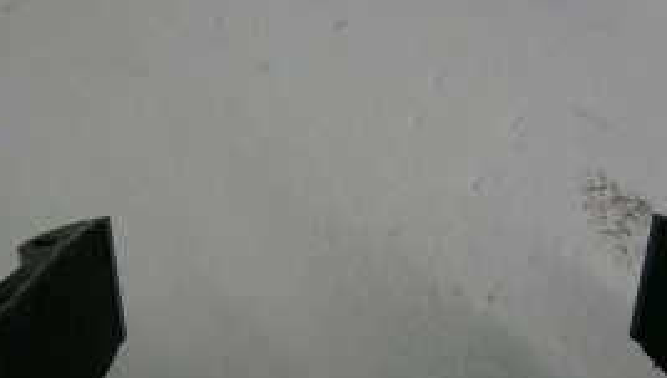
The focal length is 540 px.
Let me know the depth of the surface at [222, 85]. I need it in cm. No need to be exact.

Somewhere near 18cm.

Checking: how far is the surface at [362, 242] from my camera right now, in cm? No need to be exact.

14cm.

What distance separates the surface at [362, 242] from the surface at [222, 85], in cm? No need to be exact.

About 7cm, straight-line.

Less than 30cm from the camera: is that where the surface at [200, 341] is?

yes

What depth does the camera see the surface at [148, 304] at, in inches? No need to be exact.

I'd estimate 5in.

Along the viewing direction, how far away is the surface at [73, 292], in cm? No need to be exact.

Its depth is about 8cm.

